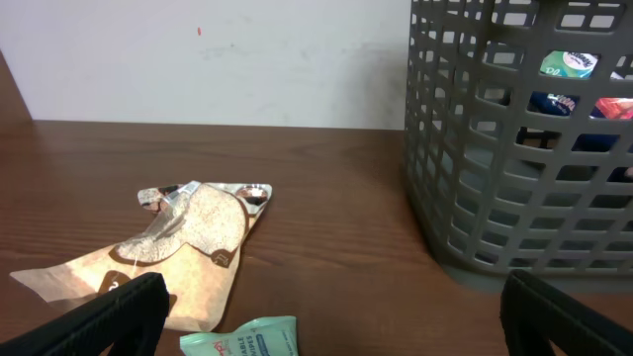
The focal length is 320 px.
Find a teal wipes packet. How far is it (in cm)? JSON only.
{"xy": [264, 337], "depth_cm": 22.6}
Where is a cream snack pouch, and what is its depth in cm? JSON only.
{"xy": [185, 247], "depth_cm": 31.0}
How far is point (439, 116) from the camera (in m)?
0.28
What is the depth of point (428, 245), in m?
0.35
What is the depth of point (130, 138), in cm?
56.2
